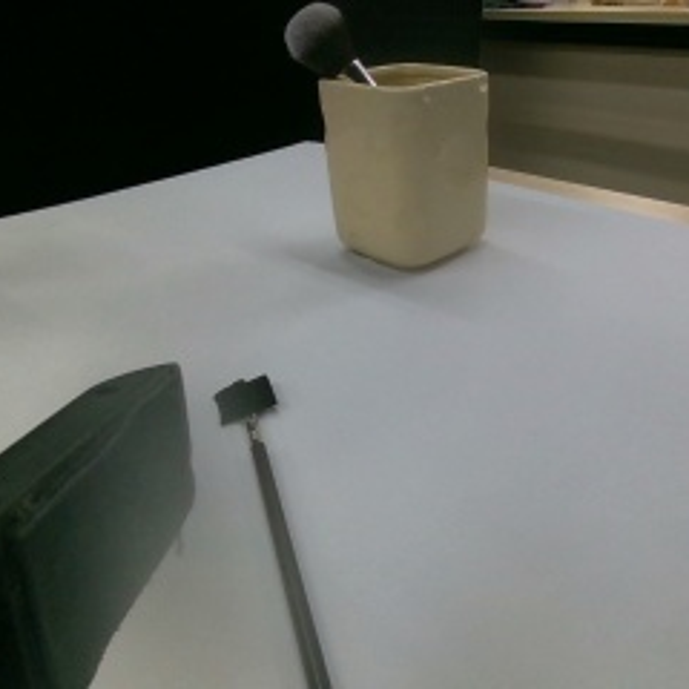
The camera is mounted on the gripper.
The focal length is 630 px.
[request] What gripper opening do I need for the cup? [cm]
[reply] Best guess: 9.7 cm.
